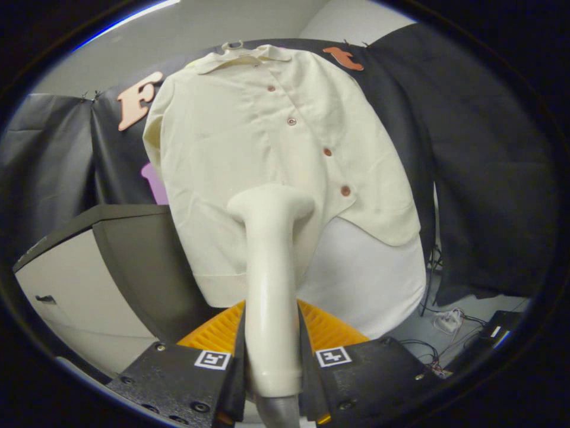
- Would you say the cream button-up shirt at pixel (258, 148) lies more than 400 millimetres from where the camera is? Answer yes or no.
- no
